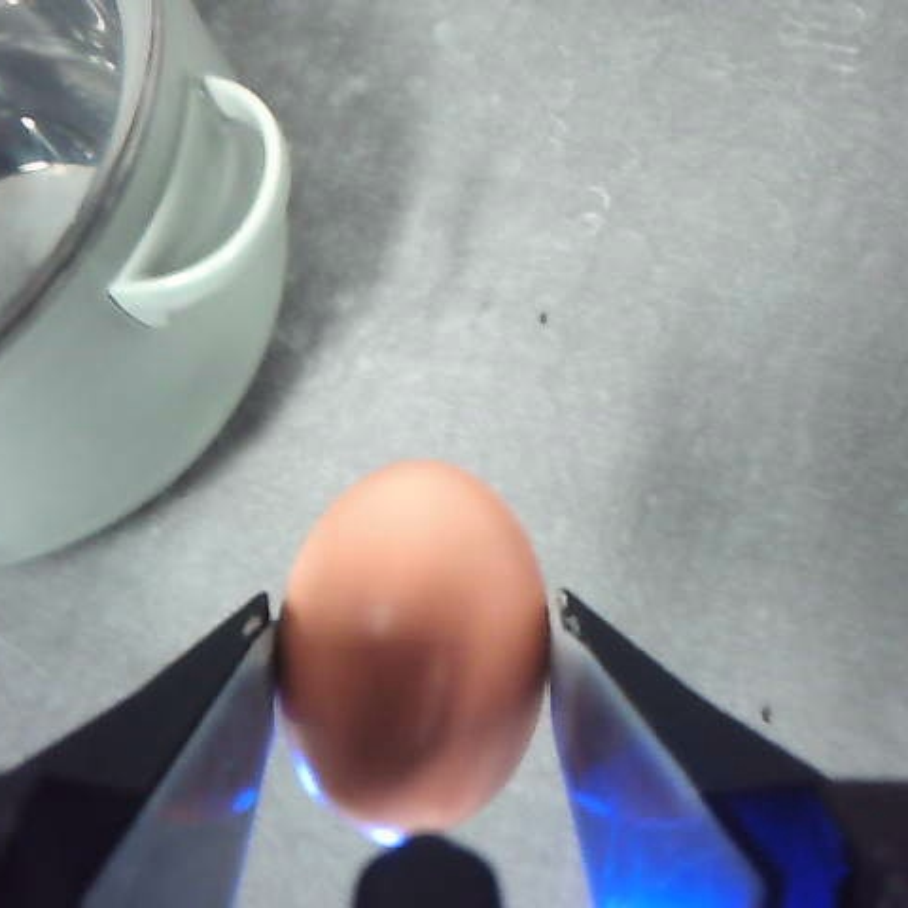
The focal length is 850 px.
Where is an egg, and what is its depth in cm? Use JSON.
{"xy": [413, 634], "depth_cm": 10.8}
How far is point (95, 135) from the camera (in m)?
0.362
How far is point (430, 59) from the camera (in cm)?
38.5
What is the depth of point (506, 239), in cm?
35.4
